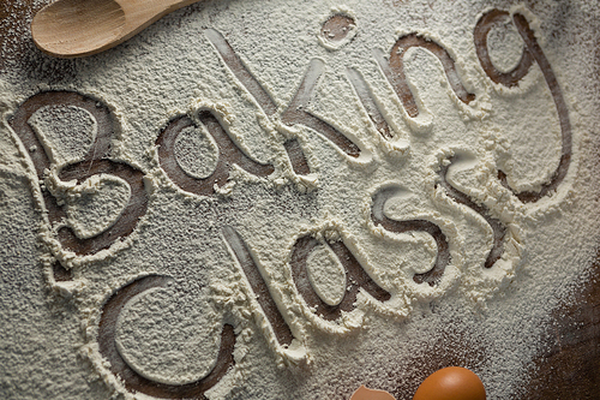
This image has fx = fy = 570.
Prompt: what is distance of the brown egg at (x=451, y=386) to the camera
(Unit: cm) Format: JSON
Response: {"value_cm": 39.3}

